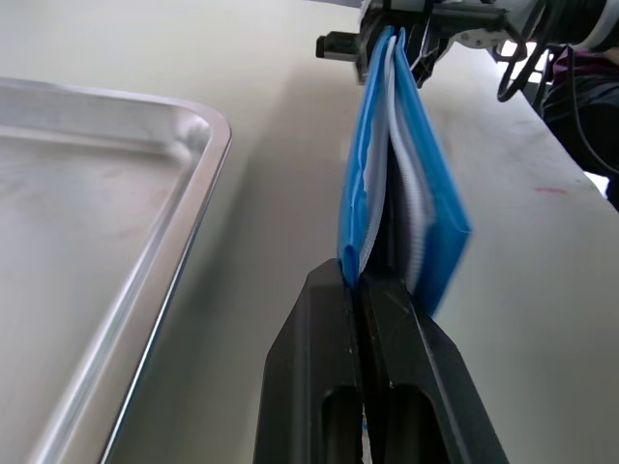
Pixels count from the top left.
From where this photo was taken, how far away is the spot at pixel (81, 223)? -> It's roughly 18.7 cm from the lens.
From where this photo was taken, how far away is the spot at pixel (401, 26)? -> It's roughly 21.2 cm from the lens.
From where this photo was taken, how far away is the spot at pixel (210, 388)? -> It's roughly 13.0 cm from the lens.
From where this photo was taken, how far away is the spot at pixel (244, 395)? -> It's roughly 13.0 cm from the lens.
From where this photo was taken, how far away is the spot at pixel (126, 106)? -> It's roughly 23.8 cm from the lens.
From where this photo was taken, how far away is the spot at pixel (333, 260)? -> It's roughly 8.5 cm from the lens.
